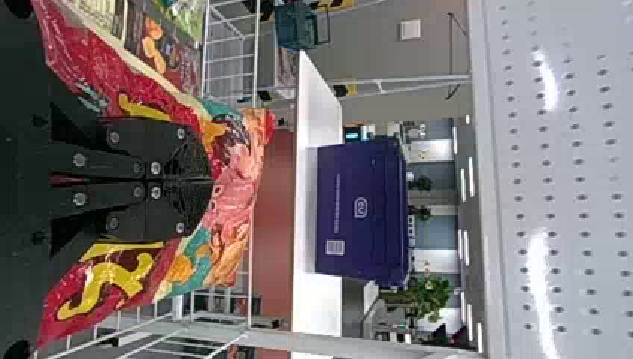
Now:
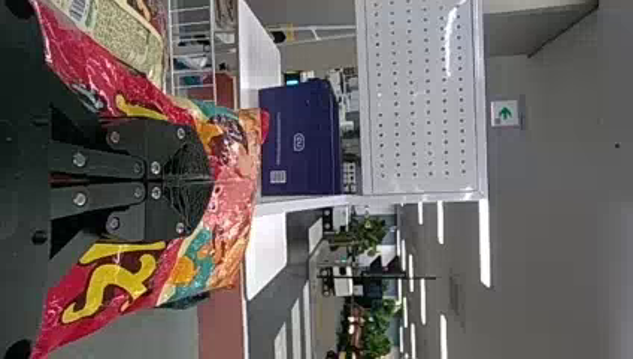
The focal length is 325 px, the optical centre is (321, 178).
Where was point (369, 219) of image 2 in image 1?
[430, 278]
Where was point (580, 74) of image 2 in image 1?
out of view
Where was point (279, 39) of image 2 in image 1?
[341, 93]
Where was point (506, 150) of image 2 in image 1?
hidden
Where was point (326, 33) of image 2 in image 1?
[391, 86]
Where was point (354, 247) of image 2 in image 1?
[413, 309]
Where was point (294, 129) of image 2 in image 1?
[356, 192]
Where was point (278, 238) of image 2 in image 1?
[332, 317]
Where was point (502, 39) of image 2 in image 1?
hidden
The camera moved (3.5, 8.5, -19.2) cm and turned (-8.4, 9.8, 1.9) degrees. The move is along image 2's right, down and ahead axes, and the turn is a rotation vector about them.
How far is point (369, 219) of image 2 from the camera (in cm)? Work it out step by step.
Match in image 1: (430, 278)
Lens distortion: small
Corrected for the turn = (430, 278) rotated by (8.4, -9.8, -1.9) degrees = (371, 222)
Disparity in y = 222 - 219 = 3 px, too small to triangulate
Depth ≈ 892.3 cm
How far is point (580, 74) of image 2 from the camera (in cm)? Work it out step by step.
Match in image 1: out of view, so can't triangulate
Depth ≈ 212.9 cm
